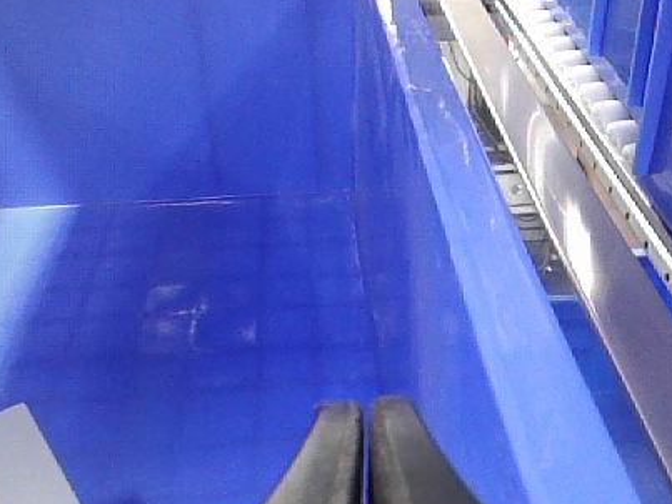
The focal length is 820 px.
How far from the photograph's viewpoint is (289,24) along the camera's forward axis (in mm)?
489

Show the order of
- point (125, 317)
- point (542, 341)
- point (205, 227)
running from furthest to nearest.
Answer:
point (205, 227) > point (125, 317) > point (542, 341)

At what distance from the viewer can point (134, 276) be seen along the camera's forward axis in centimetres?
48.4

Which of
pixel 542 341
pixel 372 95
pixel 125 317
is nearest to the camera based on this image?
pixel 542 341

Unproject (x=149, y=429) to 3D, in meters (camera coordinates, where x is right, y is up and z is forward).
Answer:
(-0.086, -0.082, 0.382)

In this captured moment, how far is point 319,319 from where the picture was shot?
44.4cm

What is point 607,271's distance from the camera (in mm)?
438

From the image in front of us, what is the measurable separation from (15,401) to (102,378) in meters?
0.040

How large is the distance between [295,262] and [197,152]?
105 mm

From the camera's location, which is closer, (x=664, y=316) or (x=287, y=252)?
(x=664, y=316)

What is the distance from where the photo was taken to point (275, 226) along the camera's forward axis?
52.3 centimetres

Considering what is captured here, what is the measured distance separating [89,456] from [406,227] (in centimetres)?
18.6

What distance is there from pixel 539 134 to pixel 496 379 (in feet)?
1.488

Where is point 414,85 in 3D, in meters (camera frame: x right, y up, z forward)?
(0.028, 0.058, 0.288)

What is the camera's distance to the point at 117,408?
39.4 centimetres

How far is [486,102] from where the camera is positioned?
2.146 ft

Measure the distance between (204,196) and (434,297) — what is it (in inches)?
13.51

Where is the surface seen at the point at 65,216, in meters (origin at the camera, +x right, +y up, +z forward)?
(-0.174, 0.023, 0.540)

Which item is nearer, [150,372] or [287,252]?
[150,372]

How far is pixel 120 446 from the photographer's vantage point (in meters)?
0.374

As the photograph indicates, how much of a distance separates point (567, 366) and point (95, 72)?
406 millimetres

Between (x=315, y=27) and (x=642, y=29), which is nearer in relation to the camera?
(x=315, y=27)

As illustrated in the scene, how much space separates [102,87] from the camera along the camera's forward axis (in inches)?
19.87
